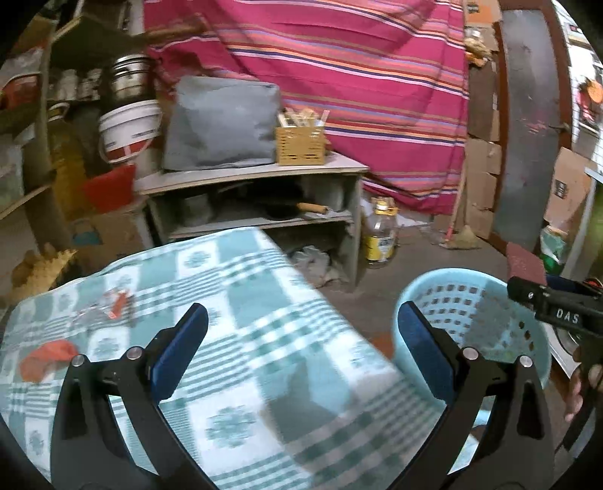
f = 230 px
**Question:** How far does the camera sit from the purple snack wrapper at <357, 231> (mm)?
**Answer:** purple snack wrapper not found

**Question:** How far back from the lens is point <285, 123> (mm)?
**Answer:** 735

